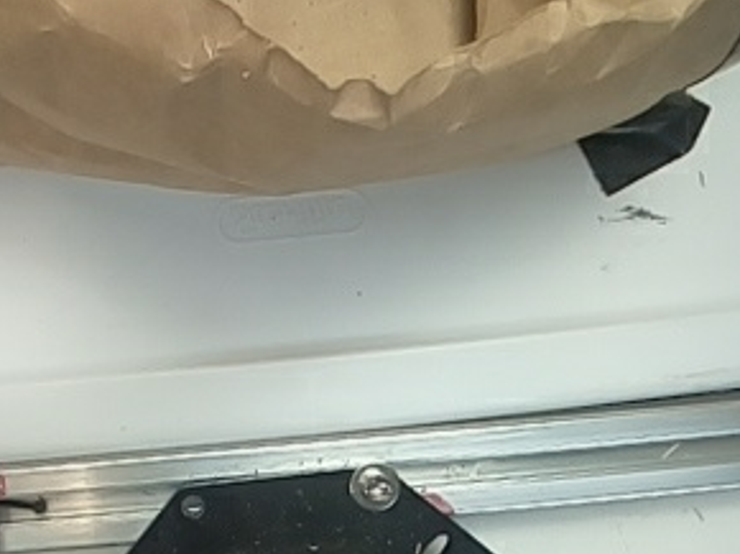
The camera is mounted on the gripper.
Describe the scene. A crumpled brown paper bag rests on a smooth white surface, with a piece of black material sticking out near its right side. Below the white surface, a shiny metal rail runs across the view. A black plate with screws sits in front of the rail at the bottom.
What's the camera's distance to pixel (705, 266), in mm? 314 millimetres
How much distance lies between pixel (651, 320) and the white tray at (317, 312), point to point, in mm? 115 millimetres
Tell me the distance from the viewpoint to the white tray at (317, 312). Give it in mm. 292 millimetres
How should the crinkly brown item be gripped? Grip it gently and lift slowly, since the thin, paper-like material could tear.
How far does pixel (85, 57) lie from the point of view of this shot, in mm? 165 millimetres
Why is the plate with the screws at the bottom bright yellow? It isn't yellow; the plate with the screws is black.
